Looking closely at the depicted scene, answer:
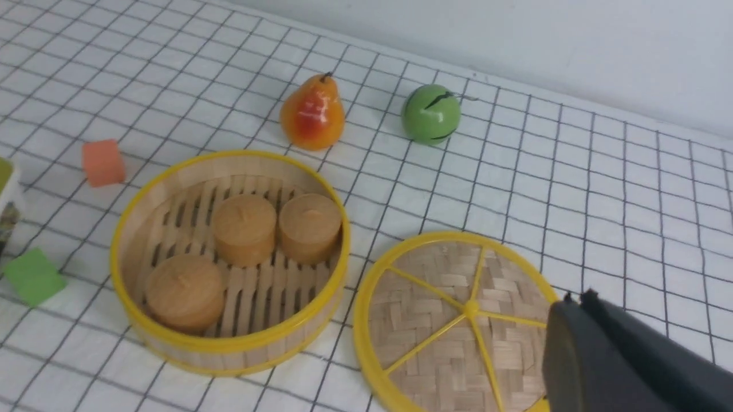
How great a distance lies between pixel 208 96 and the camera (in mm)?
721

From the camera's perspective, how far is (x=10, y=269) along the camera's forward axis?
1.628 ft

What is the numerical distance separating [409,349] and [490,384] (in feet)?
0.262

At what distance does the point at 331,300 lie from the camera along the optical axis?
1.631 feet

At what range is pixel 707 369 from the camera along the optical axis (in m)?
0.084

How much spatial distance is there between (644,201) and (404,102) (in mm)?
346

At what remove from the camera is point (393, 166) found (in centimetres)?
66.9

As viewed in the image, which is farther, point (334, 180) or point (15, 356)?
point (334, 180)

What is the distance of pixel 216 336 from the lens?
48.1 centimetres

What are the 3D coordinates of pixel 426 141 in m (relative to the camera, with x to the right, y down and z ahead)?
(0.065, -0.098, 0.681)

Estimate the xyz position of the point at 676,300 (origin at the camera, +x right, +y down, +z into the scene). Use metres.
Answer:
(0.332, 0.095, 0.580)

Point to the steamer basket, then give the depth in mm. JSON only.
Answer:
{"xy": [228, 353], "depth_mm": 446}

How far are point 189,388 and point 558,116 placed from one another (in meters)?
0.599

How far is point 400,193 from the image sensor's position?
642mm

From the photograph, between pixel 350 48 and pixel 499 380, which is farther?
pixel 350 48

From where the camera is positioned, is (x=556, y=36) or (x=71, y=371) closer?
(x=71, y=371)

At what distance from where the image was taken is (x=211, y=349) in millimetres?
440
